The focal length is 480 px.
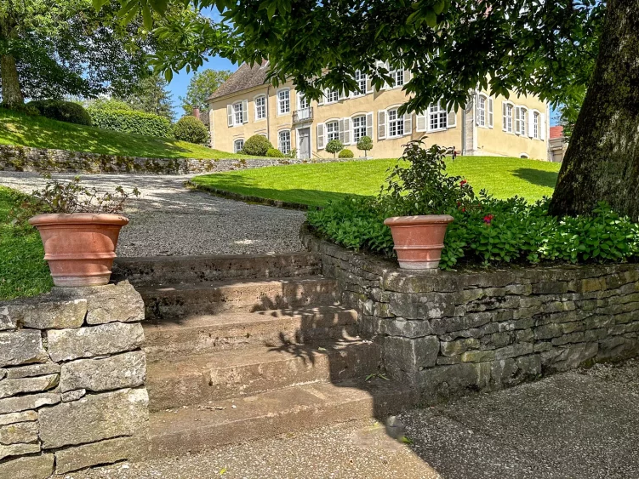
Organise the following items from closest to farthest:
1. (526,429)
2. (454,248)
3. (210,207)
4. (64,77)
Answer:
(526,429)
(454,248)
(210,207)
(64,77)

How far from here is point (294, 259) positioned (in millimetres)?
4905

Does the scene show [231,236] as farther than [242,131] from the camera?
No

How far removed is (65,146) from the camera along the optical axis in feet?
57.2

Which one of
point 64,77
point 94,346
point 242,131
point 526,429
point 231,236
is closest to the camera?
point 94,346

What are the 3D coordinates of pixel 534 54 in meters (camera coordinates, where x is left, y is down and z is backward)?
(-3.25, -2.79, -7.33)

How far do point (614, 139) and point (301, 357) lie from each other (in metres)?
3.95

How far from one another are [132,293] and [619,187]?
16.1 ft

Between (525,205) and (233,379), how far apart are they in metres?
4.44

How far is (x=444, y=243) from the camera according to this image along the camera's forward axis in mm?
3972

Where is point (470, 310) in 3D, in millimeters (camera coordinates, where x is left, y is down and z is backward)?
(-1174, 552, -3778)

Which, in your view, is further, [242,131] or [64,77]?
[242,131]

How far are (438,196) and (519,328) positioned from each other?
136 centimetres

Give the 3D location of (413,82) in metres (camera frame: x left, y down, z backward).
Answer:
(-1.33, -2.22, -6.85)

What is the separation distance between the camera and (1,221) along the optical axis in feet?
15.6

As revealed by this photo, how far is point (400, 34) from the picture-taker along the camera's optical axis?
584cm

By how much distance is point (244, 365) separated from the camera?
130 inches

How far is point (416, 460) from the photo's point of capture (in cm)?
282

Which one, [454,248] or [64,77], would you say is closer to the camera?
[454,248]

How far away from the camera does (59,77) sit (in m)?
18.9

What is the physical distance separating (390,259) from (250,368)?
5.08ft

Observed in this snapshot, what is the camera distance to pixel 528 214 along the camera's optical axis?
5.49m

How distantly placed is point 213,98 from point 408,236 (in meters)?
34.9
